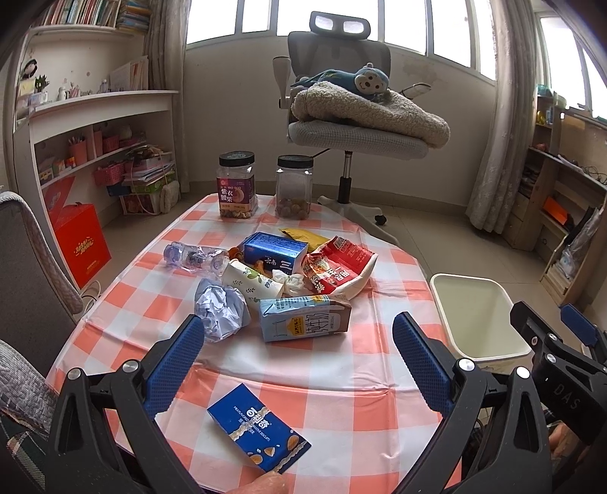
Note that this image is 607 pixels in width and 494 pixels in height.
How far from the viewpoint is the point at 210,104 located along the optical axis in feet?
3.903

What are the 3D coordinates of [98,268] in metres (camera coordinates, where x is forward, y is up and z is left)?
(0.769, -0.074, 0.910)

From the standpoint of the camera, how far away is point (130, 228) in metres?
1.097

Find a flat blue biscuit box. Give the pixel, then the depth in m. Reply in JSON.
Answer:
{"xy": [258, 433], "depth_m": 0.181}

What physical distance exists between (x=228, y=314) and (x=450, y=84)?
5.618ft

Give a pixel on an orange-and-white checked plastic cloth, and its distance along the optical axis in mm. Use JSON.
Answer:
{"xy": [353, 380], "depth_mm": 256}

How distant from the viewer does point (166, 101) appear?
103.8 centimetres

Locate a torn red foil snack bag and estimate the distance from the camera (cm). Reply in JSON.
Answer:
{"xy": [338, 267], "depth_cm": 38.8}

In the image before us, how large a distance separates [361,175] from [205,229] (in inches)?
44.94

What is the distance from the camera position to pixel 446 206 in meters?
1.410

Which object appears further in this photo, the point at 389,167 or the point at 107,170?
the point at 389,167

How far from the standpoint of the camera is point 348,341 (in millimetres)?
309

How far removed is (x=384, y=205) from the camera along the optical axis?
4.825 feet

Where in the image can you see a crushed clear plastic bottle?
[194,258]

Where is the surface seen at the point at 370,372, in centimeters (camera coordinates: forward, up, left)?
(26.4, -15.6, -9.3)

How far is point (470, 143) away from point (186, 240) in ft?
5.681

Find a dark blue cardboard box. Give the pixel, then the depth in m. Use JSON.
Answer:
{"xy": [275, 250], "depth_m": 0.425}

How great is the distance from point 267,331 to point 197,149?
1.466 meters

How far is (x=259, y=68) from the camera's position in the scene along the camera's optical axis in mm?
1069

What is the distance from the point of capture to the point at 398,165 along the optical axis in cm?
133.3

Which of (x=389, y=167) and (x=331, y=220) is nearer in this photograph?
(x=331, y=220)
